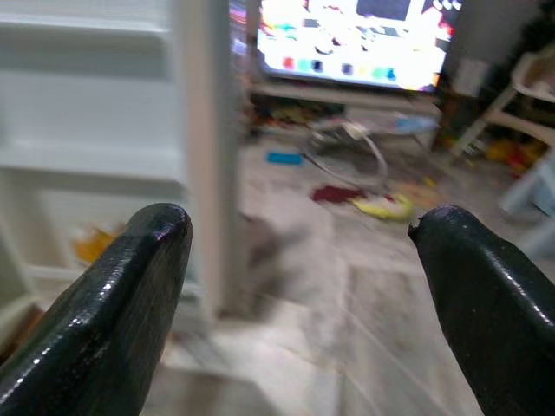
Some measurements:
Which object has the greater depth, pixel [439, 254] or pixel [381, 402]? pixel [381, 402]
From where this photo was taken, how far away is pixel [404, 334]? 102.2cm
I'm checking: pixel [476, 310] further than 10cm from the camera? no
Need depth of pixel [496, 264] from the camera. 7.1cm
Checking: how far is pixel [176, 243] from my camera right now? 8.4cm
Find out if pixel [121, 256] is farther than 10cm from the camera no
